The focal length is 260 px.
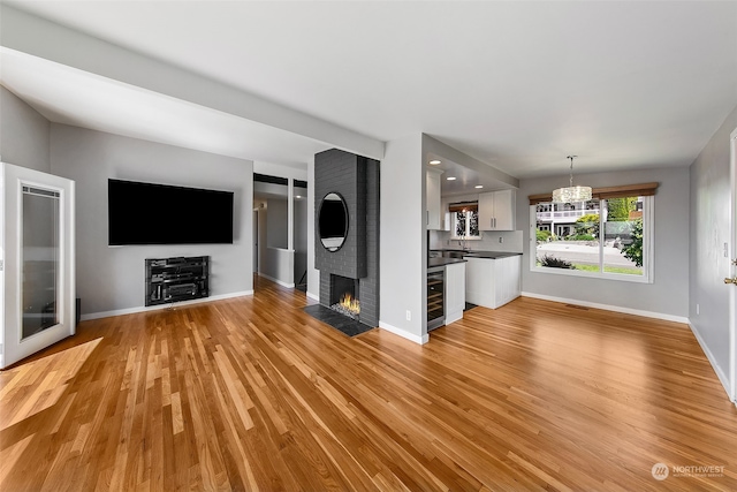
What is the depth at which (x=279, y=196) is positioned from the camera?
22.4ft

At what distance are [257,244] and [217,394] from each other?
6.60 meters

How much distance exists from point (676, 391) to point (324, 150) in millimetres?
4771

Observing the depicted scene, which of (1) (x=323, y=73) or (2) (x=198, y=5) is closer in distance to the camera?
(2) (x=198, y=5)

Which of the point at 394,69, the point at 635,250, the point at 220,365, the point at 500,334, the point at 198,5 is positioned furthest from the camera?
the point at 635,250

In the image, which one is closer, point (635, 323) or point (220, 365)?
point (220, 365)

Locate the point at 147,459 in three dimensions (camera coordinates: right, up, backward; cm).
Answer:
(-124, -120, -148)

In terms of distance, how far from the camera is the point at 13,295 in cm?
247

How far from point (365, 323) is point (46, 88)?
4.20 m

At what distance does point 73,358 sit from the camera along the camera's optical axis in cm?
260

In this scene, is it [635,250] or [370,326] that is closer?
[370,326]

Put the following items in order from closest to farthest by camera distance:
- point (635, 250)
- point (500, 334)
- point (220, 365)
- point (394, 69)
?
point (394, 69)
point (220, 365)
point (500, 334)
point (635, 250)

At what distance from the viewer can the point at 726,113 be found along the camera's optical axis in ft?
7.87

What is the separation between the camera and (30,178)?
8.64 ft

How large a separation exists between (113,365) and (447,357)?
3.25 m

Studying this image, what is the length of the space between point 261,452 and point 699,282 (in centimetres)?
520

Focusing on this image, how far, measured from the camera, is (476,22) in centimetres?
144

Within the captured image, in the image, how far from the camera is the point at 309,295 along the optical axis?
520cm

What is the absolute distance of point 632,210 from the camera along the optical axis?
15.0 ft

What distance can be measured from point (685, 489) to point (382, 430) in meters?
1.60

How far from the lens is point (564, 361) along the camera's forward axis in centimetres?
273

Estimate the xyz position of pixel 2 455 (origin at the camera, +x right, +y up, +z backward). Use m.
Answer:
(-2.05, -1.18, -1.48)

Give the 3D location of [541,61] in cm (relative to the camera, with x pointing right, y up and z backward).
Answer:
(115, 122, -175)
